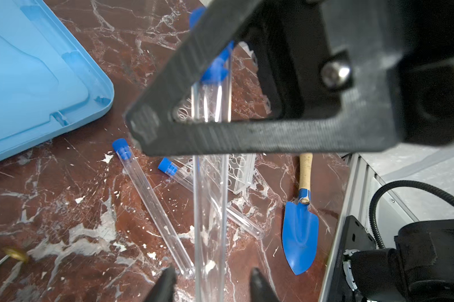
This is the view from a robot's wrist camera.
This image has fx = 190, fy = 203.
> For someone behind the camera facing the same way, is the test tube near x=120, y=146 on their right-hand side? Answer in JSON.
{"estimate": "no"}
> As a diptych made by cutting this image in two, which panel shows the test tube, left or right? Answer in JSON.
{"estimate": "left"}
